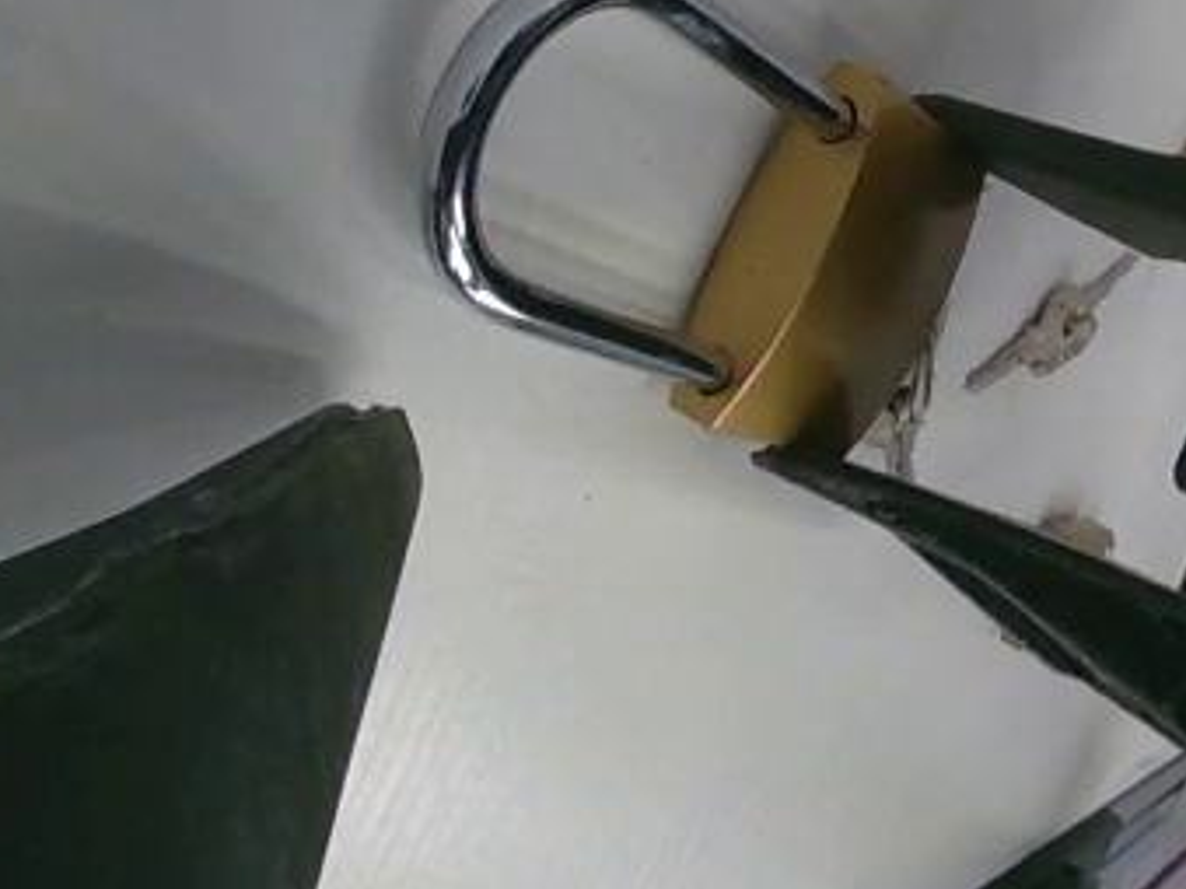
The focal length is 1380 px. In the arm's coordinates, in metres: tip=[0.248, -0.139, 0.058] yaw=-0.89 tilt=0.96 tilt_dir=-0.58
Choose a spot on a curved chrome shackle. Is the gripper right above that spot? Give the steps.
Curved chrome shackle: at (456, 155)
Going straight down, the gripper lands at: (544, 296)
Gap right in the picture ≈ -0.008 m
Gap up in the picture ≈ 0.023 m
Picture right, in the arm's axes = (cos(yaw), sin(yaw)) = (cos(-0.89), sin(-0.89)) = (0.629, -0.777)
Picture up, in the arm's axes = (-sin(yaw), cos(yaw)) = (0.777, 0.629)
Move = gap right × picture right + gap up × picture up = -0.008 × (0.629, -0.777) + 0.023 × (0.777, 0.629) = (0.013, 0.021) m
New position = tip + move = (0.248, -0.139) + (0.013, 0.021) = (0.261, -0.118) m
Distance to move = √(0.013² + 0.021²) = 0.025 m
Lined up (within 0.02 m)? 0.025 ≥ 0.02, so no
